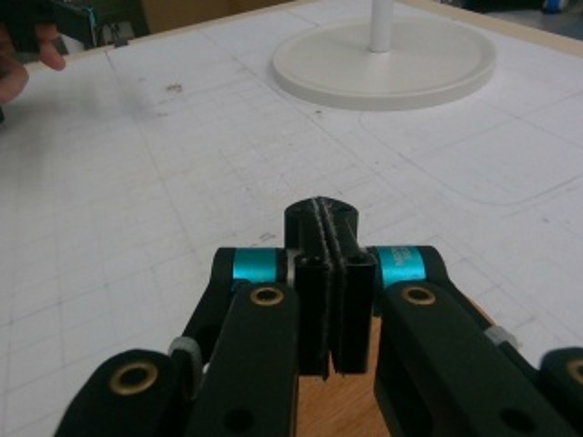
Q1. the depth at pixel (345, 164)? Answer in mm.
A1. 267 mm.

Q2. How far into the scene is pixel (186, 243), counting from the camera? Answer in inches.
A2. It's 8.7 in away.

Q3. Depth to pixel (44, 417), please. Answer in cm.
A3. I'd say 15.3 cm.

